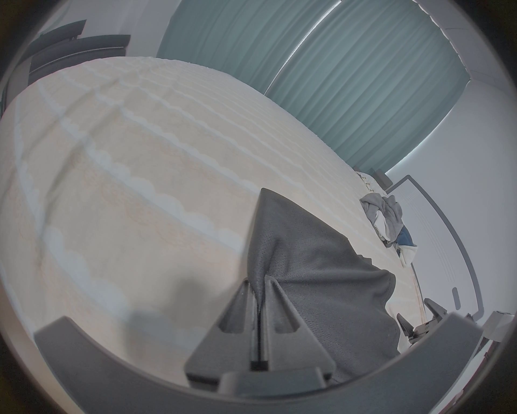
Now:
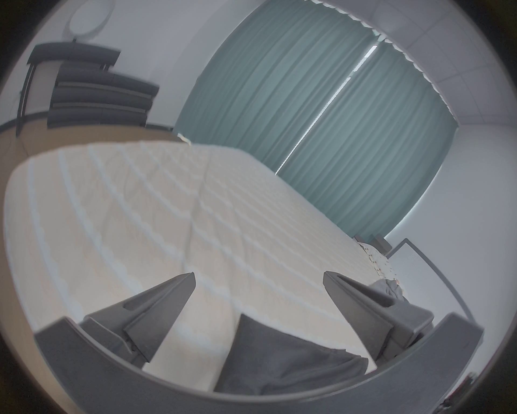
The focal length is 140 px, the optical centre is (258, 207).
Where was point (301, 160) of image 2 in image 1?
[290, 81]
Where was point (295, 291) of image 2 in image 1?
[226, 134]
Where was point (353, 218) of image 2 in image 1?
[351, 148]
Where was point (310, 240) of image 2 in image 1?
[281, 128]
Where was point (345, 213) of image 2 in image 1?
[341, 142]
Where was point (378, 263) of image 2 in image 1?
[375, 192]
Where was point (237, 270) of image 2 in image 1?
[148, 102]
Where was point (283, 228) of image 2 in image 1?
[241, 107]
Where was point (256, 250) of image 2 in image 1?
[184, 100]
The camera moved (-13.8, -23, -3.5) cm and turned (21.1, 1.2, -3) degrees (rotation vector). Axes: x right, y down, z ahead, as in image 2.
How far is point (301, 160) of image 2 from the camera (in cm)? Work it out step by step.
In image 1: (290, 81)
Lens distortion: too large to triangulate
Depth ≈ 148.7 cm
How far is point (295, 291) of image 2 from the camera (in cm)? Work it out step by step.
In image 1: (226, 134)
Lens distortion: too large to triangulate
Depth ≈ 28.2 cm
